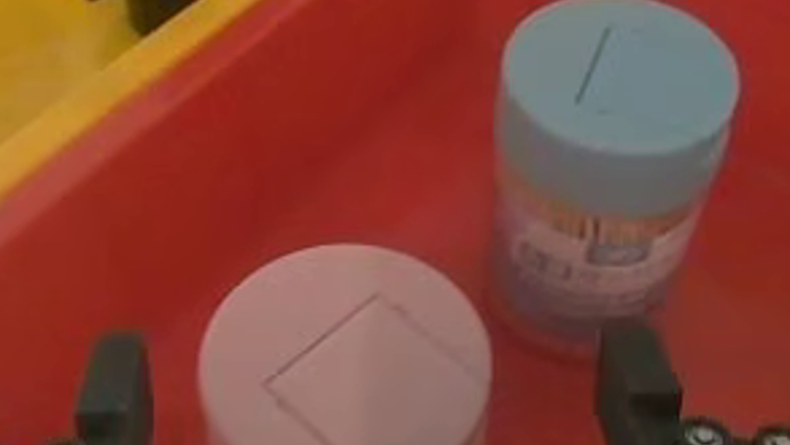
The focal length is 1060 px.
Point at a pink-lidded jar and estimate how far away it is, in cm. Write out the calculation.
Location: (346, 403)
Edges: (203, 408), (489, 408)
Size in pixels = 489 − 203 = 286 px
True size ≈ 4.6 cm
Distance from the camera = focal length × true size ÷ size in pixels = 1060 × 4.6 ÷ 286 = 17.0 cm
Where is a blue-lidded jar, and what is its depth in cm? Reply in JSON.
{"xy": [621, 160], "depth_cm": 20.8}
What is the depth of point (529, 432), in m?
0.255
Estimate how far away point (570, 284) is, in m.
0.242
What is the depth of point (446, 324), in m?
0.180
